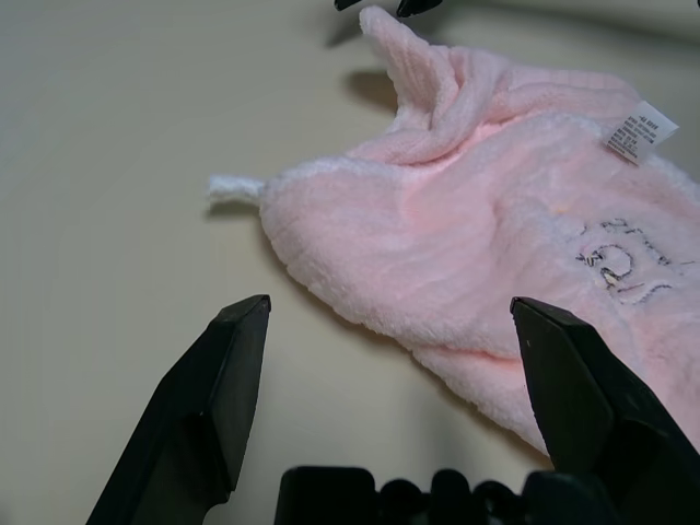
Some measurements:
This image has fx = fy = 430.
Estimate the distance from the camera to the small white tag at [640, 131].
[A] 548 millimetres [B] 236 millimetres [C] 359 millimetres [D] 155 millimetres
[B] 236 millimetres
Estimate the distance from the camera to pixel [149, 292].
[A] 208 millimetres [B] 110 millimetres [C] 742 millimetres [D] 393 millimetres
[A] 208 millimetres
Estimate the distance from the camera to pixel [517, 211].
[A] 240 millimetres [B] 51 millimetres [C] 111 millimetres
[A] 240 millimetres
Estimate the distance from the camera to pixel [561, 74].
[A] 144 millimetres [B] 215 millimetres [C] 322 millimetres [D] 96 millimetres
[C] 322 millimetres
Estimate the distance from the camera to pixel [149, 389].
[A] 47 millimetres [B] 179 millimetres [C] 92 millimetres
[B] 179 millimetres
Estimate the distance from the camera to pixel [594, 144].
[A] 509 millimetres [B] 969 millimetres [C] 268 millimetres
[C] 268 millimetres
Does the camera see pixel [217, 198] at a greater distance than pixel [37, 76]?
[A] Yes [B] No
[B] No
